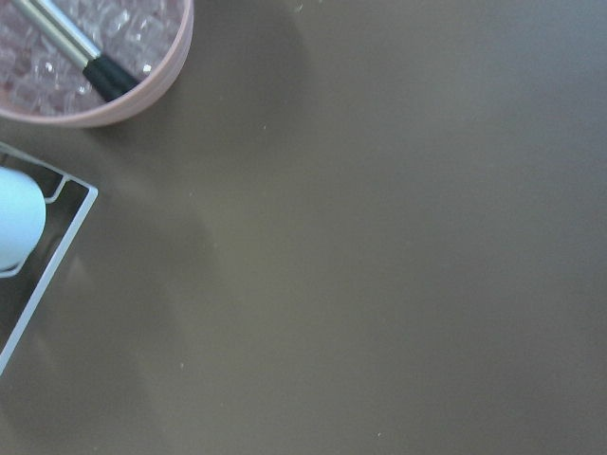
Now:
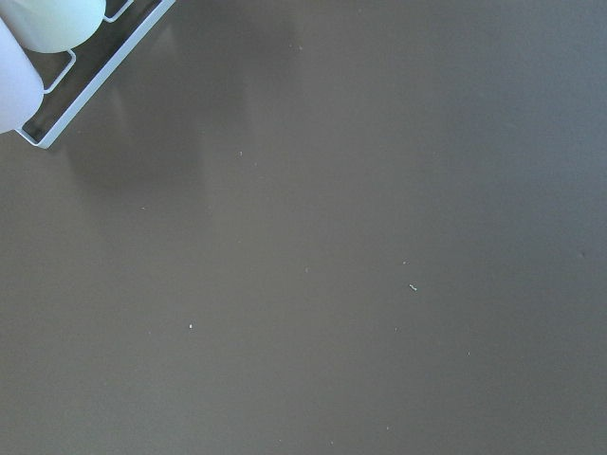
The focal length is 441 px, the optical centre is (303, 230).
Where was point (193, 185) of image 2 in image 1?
[139, 412]
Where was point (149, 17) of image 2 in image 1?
[54, 255]
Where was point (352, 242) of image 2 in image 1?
[317, 428]
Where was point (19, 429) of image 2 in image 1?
out of view
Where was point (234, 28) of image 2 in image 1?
[144, 242]
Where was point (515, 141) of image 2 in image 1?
[453, 281]
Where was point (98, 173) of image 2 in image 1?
[40, 426]
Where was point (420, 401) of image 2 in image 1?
out of view
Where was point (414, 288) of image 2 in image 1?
out of view
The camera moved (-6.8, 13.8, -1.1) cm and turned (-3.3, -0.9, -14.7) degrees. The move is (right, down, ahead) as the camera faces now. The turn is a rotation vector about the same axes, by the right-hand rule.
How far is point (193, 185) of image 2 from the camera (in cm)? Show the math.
Match in image 1: (139, 412)
Lens distortion: small
Corrected for the turn = (139, 412) rotated by (3.3, 0.9, 14.7) degrees = (113, 337)
Parallax in y = 337 − 185 = 152 px
Pixels from centre = 337 − 230 = 107 px
Depth = (focal length × move down − pixels from centre × move ahead) ÷ parallax = (441 × 13.8 − 107 × (-1.1)) ÷ 152 = (6085.8 − (-117.7)) ÷ 152 = 6203.5 ÷ 152 = 40.8 cm
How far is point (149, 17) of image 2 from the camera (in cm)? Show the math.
Match in image 1: (54, 255)
Lens distortion: small
Corrected for the turn = (54, 255) rotated by (3.3, 0.9, 14.7) degrees = (67, 167)
Parallax in y = 167 − 17 = 150 px
Pixels from centre = 167 − 230 = -63 px
Depth = (focal length × move down − pixels from centre × move ahead) ÷ parallax = (441 × 13.8 − (-63) × (-1.1)) ÷ 150 = (6085.8 − 69.3) ÷ 150 = 6016.5 ÷ 150 = 40.1 cm
